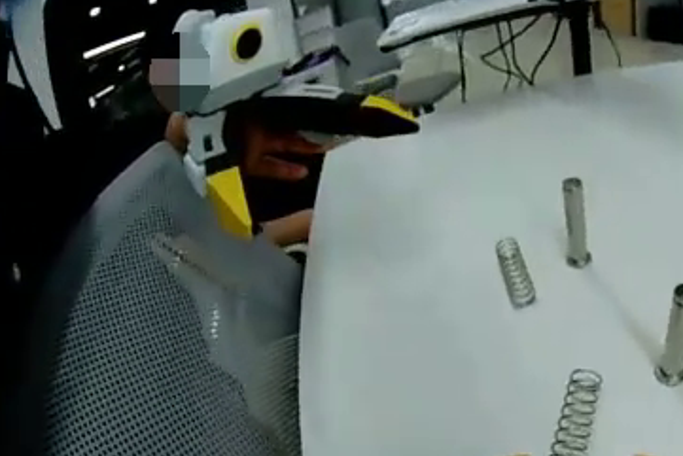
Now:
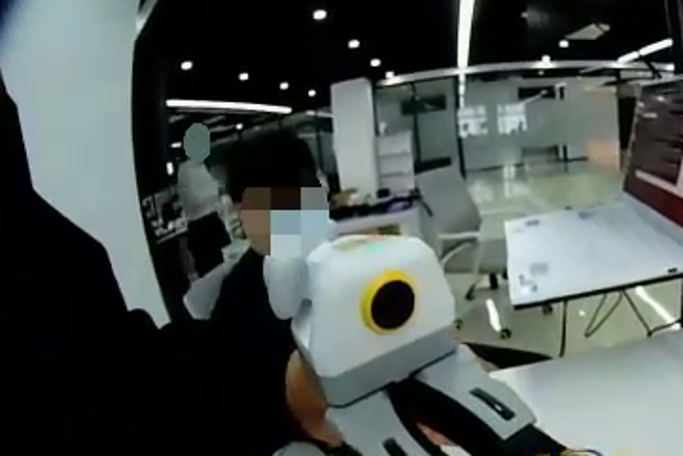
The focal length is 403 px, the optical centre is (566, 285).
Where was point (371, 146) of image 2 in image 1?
[291, 28]
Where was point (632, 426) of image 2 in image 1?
[497, 139]
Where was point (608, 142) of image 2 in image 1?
out of view
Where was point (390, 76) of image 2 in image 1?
out of view
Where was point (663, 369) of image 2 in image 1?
[539, 103]
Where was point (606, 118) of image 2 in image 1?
out of view
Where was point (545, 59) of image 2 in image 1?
out of view
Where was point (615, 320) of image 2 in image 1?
hidden
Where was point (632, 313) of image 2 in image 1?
hidden
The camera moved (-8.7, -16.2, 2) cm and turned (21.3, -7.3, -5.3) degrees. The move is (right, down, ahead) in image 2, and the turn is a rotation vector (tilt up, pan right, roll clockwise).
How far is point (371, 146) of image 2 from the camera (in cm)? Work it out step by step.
Same point in image 1: (291, 28)
Lens distortion: too large to triangulate
Depth by eye ≈ 525.1 cm
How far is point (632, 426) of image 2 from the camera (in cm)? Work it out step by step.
Same point in image 1: (497, 139)
Lens distortion: too large to triangulate
Depth by eye ≈ 43.4 cm
